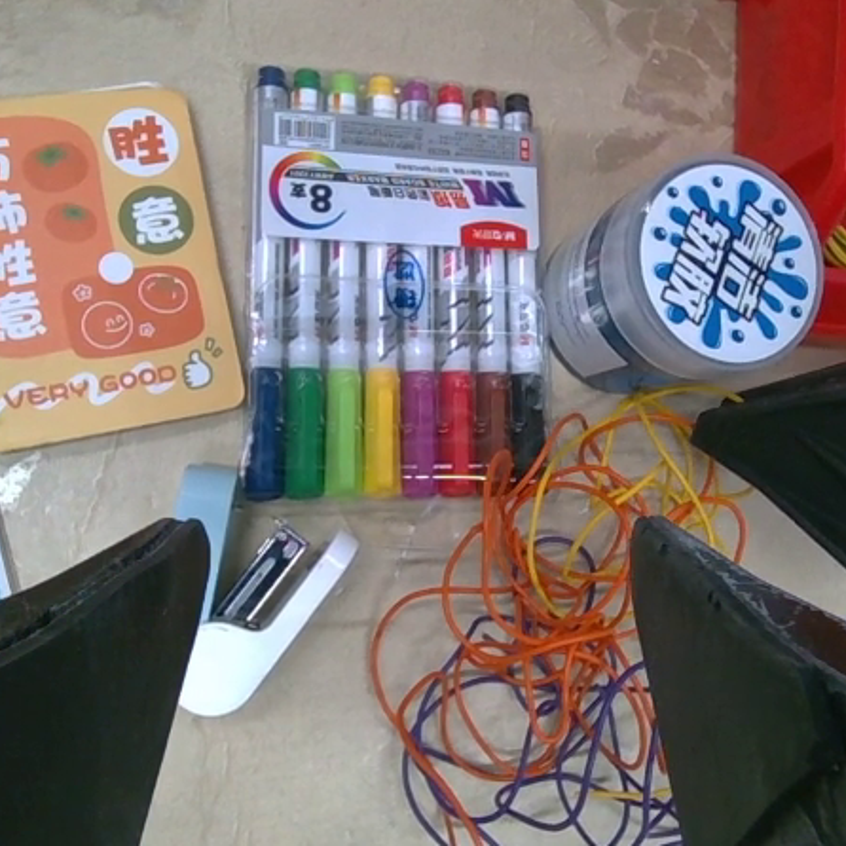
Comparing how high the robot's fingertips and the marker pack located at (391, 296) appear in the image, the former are lower.
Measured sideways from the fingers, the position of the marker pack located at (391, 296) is 0.014 metres to the left.
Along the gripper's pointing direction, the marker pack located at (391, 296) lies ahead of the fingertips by 0.121 metres.
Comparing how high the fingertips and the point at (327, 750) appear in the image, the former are higher.
